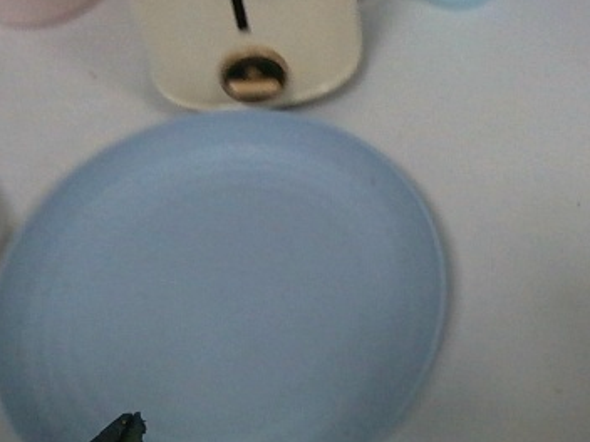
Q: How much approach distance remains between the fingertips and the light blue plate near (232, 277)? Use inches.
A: about 9.2in
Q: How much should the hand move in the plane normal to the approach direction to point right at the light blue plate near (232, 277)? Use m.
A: left by 0.065m, down by 0.116m
